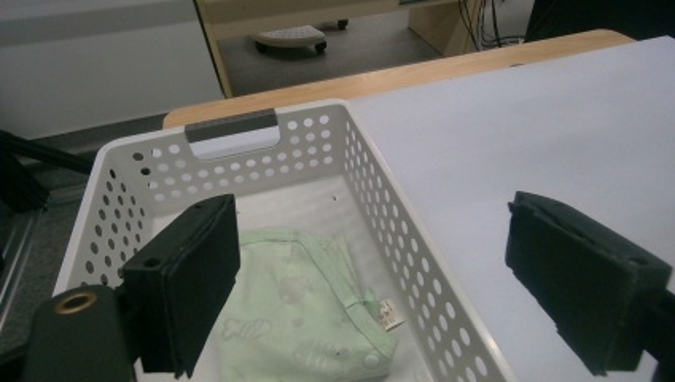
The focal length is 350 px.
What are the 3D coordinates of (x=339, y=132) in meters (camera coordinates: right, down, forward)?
(0.002, -0.055, 0.325)

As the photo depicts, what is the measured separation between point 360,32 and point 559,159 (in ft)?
6.32

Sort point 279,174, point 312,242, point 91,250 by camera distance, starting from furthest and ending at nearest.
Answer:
point 279,174, point 312,242, point 91,250

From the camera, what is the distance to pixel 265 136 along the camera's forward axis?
411 millimetres

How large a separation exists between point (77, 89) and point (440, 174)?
4.616 ft

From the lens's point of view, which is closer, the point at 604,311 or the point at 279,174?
the point at 604,311

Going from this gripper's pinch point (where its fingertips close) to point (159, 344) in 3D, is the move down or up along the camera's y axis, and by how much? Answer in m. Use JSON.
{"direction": "down", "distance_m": 0.022}

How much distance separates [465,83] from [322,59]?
4.857 ft

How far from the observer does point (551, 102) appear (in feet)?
1.45

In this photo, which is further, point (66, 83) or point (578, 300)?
point (66, 83)

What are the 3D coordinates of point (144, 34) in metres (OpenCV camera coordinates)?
(-0.673, -0.544, 1.188)

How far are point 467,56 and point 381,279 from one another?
46.4 cm

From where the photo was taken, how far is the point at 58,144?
4.292ft

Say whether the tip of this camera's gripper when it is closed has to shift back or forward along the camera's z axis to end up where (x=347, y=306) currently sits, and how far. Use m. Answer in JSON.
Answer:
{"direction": "forward", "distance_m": 0.113}

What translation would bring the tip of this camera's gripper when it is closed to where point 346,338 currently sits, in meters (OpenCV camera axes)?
(-0.005, 0.082, 0.096)

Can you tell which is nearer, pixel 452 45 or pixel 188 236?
pixel 188 236

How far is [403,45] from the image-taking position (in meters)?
1.92

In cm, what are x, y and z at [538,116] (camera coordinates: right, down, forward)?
(24.6, -9.1, 42.0)

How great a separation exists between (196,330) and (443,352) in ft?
0.57

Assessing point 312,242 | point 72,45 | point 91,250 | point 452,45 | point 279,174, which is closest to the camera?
point 91,250

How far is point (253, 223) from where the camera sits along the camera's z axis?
0.32 metres

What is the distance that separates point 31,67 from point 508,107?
1457 millimetres

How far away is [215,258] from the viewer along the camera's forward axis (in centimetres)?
8.3

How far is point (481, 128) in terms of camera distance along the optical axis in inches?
16.12

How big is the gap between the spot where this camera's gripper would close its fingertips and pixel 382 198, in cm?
14.5

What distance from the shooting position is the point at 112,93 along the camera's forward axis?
1282mm

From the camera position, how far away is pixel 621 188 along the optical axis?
0.34 metres
